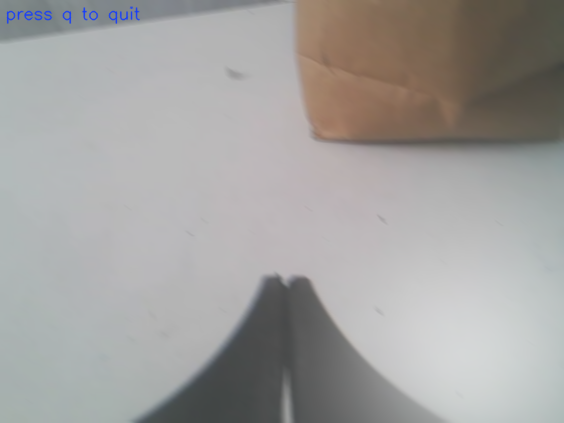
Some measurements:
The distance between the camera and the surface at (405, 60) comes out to 28 cm.
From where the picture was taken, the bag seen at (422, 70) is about 28 cm away.
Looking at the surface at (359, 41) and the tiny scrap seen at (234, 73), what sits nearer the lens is the surface at (359, 41).
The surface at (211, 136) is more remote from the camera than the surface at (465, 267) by 13 cm.
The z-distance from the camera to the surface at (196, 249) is 28 cm.
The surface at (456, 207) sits 29 cm from the camera.
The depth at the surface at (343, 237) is 27 cm.
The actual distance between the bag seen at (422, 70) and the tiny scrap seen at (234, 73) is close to 25 cm.
